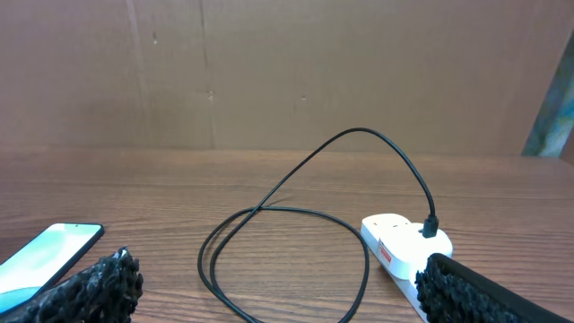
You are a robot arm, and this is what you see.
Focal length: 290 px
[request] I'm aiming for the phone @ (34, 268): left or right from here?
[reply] Confirmed: left.
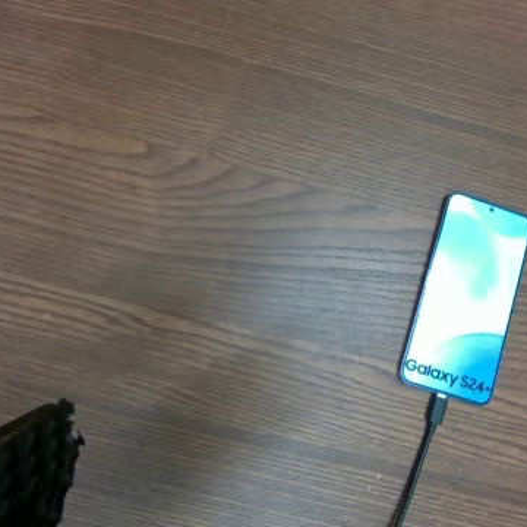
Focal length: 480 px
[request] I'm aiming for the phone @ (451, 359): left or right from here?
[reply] Confirmed: right.
